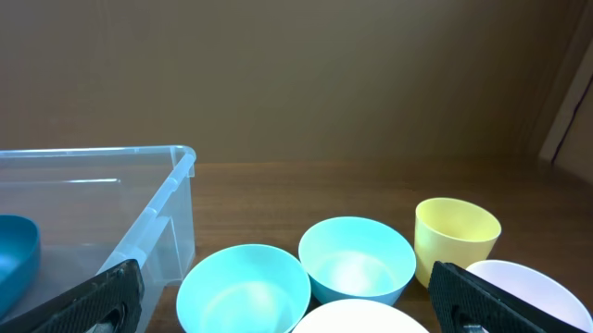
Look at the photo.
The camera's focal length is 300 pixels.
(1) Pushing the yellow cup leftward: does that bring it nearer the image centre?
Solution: yes
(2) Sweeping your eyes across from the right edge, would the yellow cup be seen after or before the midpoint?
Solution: before
